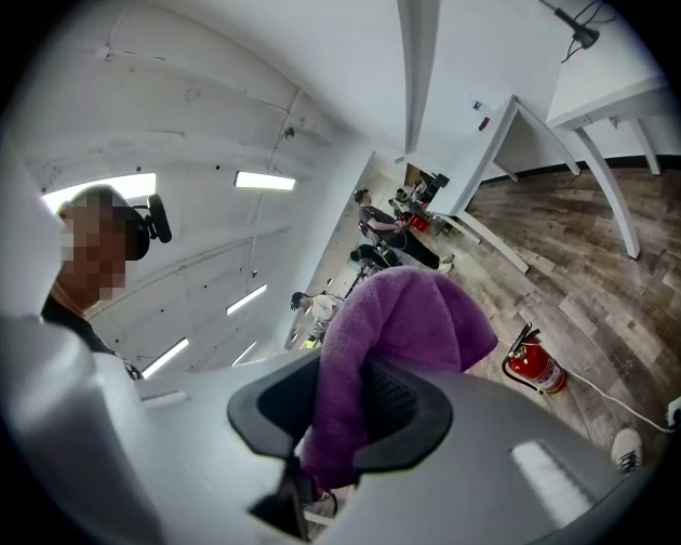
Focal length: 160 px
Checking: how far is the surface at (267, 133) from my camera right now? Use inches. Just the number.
73
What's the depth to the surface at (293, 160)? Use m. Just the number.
2.65
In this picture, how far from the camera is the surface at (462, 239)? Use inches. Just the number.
76
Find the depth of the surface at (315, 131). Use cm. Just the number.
238
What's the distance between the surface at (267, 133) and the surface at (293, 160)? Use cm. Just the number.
83
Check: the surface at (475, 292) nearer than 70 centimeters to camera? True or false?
False
